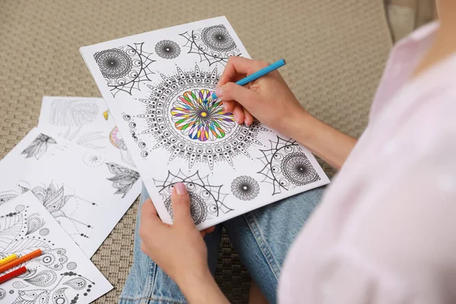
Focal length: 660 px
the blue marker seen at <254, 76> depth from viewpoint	32.4 inches
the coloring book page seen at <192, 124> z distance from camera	32.7 inches
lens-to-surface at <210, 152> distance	31.9 inches
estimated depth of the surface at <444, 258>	19.6 inches
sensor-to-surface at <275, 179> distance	31.5 inches
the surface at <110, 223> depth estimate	37.6 inches
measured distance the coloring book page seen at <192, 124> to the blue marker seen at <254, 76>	3.8 inches
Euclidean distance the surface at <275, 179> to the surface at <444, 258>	12.7 inches
